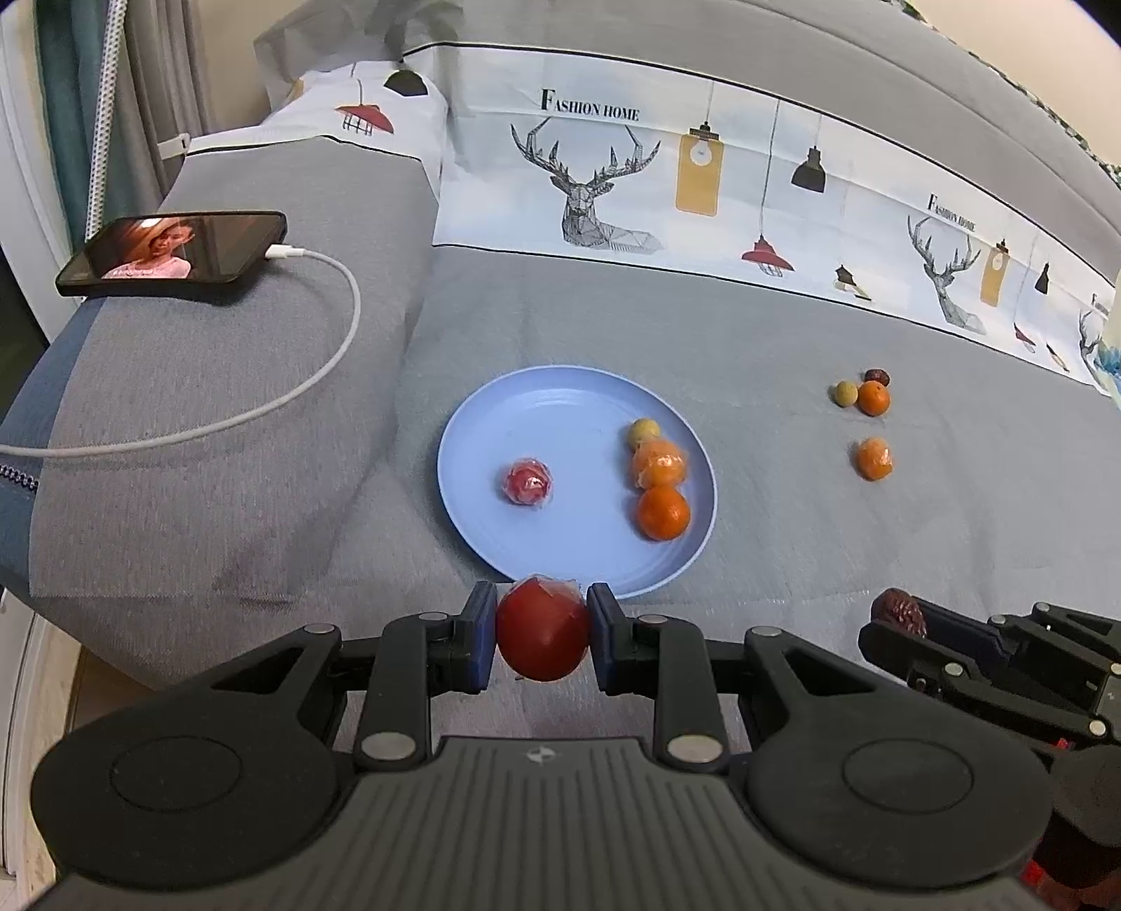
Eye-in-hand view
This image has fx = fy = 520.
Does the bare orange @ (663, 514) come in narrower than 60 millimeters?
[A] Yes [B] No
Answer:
A
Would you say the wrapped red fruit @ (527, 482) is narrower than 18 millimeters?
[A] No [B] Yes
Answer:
A
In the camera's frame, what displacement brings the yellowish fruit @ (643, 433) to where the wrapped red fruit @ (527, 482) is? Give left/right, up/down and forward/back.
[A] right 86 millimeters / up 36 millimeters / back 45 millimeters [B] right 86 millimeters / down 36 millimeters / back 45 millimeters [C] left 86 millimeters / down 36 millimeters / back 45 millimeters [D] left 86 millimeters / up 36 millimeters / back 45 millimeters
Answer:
C
